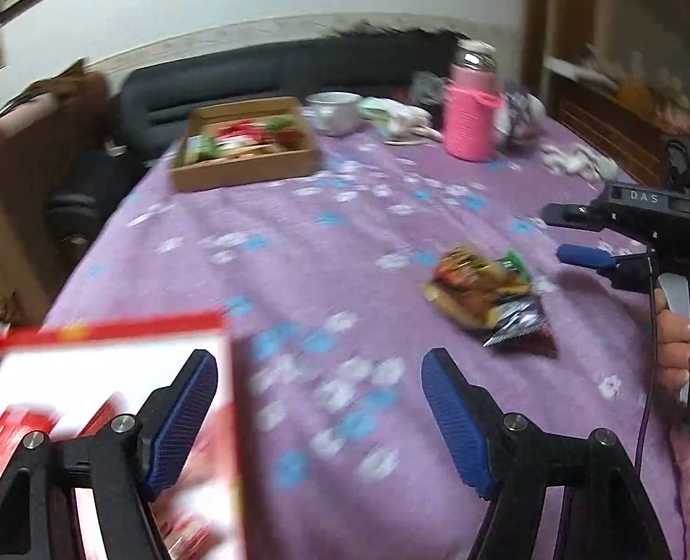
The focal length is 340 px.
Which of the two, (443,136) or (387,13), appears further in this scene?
(387,13)

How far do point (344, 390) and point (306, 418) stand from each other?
0.108 feet

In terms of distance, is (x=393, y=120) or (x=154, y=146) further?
(x=154, y=146)

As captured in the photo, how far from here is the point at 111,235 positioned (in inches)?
13.28

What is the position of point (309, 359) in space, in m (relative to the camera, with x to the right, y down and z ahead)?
(-0.025, 0.057, 0.238)

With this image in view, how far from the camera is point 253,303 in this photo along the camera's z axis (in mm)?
274

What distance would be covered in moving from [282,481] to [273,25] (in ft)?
5.80

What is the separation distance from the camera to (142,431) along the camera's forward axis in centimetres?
6.9

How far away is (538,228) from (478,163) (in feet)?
0.58

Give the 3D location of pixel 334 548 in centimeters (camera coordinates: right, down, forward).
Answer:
(-0.2, 14.4, 14.2)

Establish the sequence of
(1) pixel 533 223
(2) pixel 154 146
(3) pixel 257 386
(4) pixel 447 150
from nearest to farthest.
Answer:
(3) pixel 257 386, (1) pixel 533 223, (4) pixel 447 150, (2) pixel 154 146

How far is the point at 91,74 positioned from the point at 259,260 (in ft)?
5.52

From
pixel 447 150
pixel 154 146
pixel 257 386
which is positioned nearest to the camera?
pixel 257 386

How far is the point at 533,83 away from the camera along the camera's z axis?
137.1 centimetres

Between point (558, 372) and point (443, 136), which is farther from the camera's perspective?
point (443, 136)

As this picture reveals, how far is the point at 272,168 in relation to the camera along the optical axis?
0.42 m

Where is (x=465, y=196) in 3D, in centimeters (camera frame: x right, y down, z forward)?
(15.0, -10.1, 39.6)

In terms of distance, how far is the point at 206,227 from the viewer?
1.158ft

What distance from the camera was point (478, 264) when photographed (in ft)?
0.81

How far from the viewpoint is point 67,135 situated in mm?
969

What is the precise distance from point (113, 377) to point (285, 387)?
0.426ft

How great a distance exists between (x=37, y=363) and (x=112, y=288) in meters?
0.11

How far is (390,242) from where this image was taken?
33.7cm
